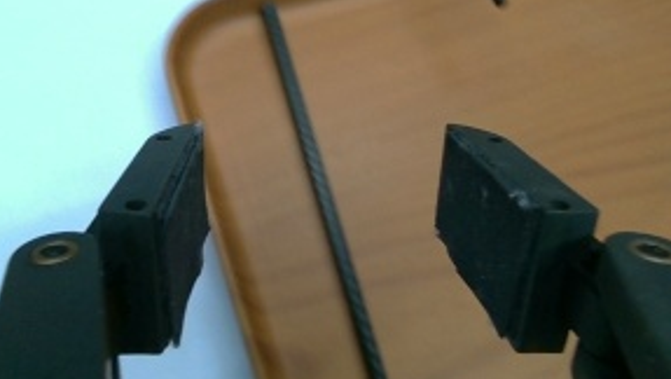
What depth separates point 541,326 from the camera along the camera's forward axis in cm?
8.5

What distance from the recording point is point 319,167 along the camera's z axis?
0.179m

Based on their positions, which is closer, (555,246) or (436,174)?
(555,246)

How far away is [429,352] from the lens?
162mm

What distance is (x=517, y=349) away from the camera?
3.44 inches

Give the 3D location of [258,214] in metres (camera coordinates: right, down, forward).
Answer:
(-0.026, 0.008, 0.169)

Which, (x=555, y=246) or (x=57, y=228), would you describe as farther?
(x=57, y=228)

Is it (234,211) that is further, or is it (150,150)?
(234,211)

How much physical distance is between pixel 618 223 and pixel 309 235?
0.113 meters

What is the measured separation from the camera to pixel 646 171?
0.670 feet

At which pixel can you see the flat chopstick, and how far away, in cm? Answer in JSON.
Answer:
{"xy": [326, 209], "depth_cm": 17.3}

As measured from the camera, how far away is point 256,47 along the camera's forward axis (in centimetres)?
19.6

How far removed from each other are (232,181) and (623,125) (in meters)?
0.157

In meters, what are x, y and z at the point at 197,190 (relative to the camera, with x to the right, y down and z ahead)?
(-0.026, 0.000, 0.094)

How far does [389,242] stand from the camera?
174 mm

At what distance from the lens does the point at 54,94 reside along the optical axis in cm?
17.9

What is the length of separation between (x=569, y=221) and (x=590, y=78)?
0.538ft

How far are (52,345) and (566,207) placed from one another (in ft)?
0.241
